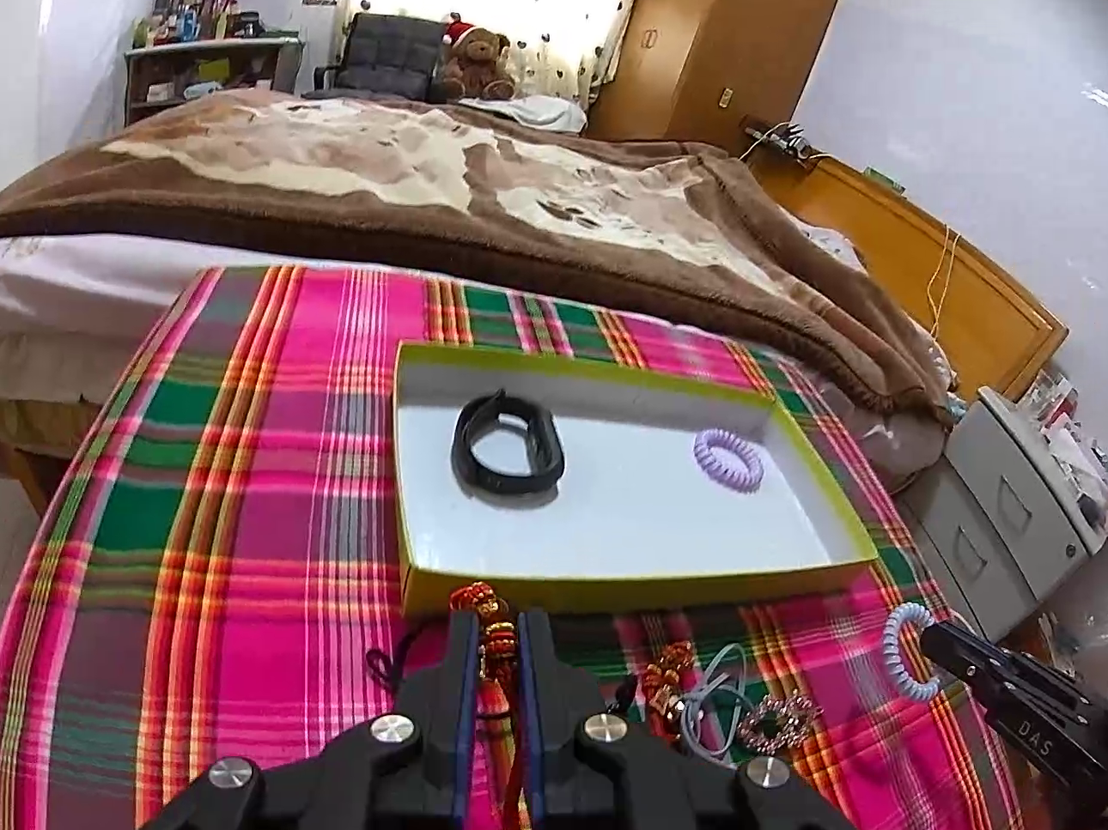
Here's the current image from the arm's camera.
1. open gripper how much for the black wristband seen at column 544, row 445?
My estimate is 2.2 inches.
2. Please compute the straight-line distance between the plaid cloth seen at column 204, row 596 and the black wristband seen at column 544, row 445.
Looks like 7.0 inches.
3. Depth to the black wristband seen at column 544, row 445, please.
It's roughly 10.7 inches from the lens.
